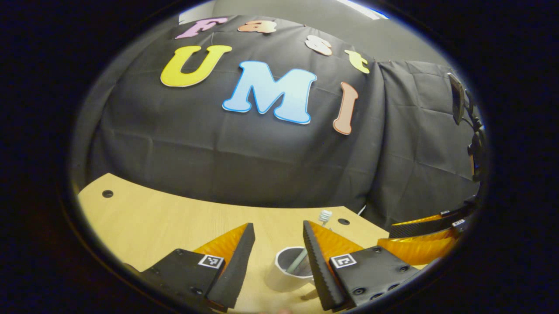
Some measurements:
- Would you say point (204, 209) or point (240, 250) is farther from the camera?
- point (204, 209)
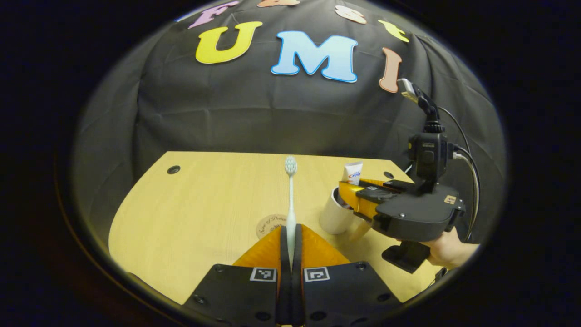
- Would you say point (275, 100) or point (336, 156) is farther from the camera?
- point (336, 156)
